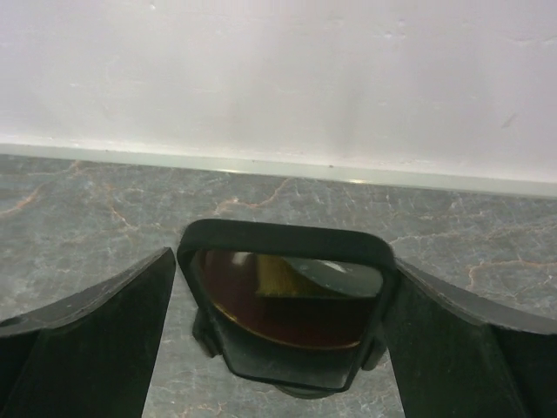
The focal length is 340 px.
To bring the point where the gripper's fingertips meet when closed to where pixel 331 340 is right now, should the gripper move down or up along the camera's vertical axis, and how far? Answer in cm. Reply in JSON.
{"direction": "down", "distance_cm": 3.5}

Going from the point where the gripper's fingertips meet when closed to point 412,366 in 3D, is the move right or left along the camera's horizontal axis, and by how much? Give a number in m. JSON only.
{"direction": "right", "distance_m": 0.044}

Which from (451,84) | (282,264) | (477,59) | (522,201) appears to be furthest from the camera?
(522,201)

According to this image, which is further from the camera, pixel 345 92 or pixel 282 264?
pixel 345 92

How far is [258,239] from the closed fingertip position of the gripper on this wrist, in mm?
42

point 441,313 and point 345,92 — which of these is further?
point 345,92

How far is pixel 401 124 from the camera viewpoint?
39.0 centimetres

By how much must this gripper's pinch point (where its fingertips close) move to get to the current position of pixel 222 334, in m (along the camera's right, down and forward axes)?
(-0.022, 0.035, 0.001)

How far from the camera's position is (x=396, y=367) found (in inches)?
4.70

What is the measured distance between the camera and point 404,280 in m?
0.112

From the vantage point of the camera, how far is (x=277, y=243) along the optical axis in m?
0.107

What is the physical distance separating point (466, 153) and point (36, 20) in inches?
19.75

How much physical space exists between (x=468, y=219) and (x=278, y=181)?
0.765 ft

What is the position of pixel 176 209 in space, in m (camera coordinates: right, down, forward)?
(-0.127, 0.000, 0.430)

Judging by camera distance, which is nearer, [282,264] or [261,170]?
[282,264]

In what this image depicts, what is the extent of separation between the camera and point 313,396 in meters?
0.307

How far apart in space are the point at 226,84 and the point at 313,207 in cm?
17.5

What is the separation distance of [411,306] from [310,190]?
0.332m

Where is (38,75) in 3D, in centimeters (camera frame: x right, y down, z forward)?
(-29.0, -16.3, 40.9)

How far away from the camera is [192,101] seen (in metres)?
0.409

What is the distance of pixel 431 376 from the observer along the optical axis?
0.305ft

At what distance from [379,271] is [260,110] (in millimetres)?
331

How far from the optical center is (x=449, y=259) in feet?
1.226

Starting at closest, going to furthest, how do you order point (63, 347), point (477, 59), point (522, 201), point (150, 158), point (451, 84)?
point (63, 347)
point (477, 59)
point (451, 84)
point (522, 201)
point (150, 158)

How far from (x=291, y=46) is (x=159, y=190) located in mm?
245

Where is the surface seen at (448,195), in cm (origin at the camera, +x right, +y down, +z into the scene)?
(21.2, -1.7, 41.8)

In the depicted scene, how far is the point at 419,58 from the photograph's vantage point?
1.057 feet
